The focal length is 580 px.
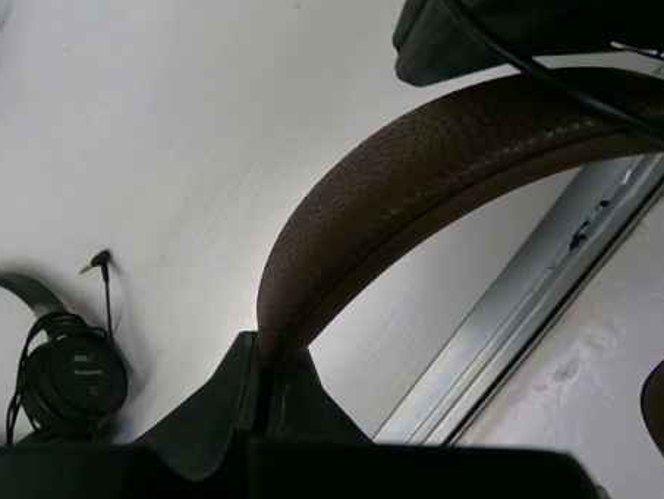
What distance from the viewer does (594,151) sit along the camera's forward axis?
0.105 metres

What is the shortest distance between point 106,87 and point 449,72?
0.308 meters

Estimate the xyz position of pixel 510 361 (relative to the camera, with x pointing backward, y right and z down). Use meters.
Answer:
(-0.363, 0.111, 0.070)

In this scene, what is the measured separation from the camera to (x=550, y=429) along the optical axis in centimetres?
35.6

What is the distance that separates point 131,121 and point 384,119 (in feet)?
0.555

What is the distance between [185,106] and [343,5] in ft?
0.387

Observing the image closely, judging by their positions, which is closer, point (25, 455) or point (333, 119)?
point (25, 455)

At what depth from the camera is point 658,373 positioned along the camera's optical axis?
18.7 cm

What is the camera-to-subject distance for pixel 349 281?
113mm

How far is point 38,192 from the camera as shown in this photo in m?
0.402

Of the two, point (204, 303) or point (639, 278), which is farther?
point (204, 303)

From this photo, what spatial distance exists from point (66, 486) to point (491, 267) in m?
0.345

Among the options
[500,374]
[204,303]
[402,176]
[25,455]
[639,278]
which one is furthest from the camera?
[204,303]

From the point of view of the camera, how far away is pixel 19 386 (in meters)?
0.346

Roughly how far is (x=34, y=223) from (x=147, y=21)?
0.164 m

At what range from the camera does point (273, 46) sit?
1.196ft

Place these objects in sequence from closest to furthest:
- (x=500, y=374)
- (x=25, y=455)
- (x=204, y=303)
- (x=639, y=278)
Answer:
1. (x=25, y=455)
2. (x=639, y=278)
3. (x=500, y=374)
4. (x=204, y=303)

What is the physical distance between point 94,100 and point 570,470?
0.411 m

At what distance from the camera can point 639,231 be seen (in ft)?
1.104

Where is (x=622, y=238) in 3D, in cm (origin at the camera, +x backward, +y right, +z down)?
(-34.2, 16.7, -0.6)

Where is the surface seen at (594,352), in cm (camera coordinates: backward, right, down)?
(-34.7, 15.6, 6.2)

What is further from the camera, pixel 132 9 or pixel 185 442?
pixel 132 9

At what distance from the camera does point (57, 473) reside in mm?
32
